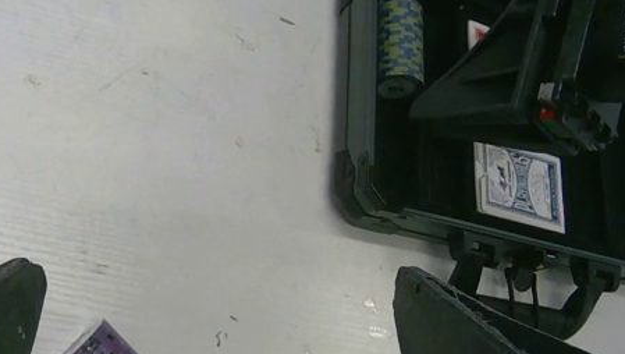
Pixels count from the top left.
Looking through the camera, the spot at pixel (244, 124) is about 0.411 meters away.
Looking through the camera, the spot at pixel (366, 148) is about 0.395 meters away.
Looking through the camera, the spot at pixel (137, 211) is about 0.355 meters away.
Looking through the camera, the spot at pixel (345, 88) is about 0.465 meters away.
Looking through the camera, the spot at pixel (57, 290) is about 0.318 meters away.
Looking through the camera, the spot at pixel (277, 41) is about 0.447 meters away.
